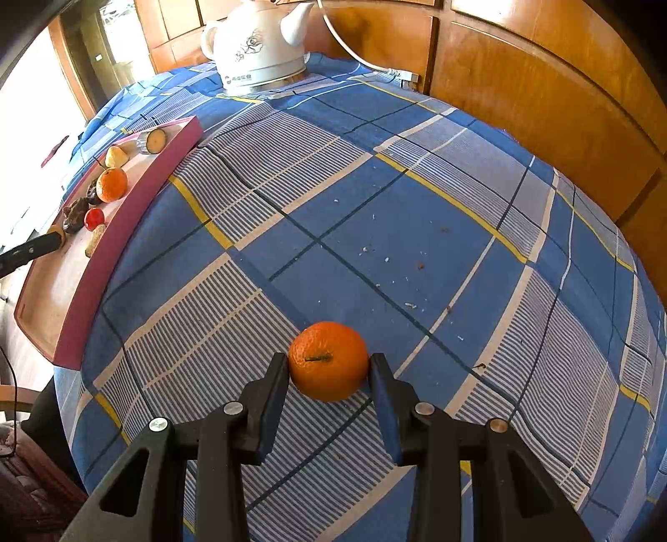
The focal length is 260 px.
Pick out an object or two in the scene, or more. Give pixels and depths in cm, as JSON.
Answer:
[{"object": "tray", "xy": [125, 217], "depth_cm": 16.8}, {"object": "striped cloth", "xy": [417, 234], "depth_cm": 17.7}, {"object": "mandarin", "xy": [328, 361], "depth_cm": 10.8}]

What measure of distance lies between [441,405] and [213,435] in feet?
0.40

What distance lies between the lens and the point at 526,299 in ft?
0.49

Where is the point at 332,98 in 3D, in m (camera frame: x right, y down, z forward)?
(0.006, -0.256, 0.268)

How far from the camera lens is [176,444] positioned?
0.06 metres

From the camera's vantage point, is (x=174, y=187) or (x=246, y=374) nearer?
(x=246, y=374)

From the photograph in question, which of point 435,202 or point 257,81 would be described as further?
point 257,81

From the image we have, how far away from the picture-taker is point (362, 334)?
14.7 centimetres

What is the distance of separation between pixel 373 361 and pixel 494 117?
40.8 cm

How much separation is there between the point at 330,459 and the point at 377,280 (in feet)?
0.36

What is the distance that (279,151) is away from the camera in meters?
0.22

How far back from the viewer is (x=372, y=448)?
0.12 m

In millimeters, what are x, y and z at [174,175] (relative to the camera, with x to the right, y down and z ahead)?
(-161, -122, 214)

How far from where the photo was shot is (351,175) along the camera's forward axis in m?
0.20

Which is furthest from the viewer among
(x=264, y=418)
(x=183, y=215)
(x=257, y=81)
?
(x=257, y=81)

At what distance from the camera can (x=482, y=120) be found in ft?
0.92

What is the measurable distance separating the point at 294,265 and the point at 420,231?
0.10 metres

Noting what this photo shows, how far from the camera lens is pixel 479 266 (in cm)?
16.4
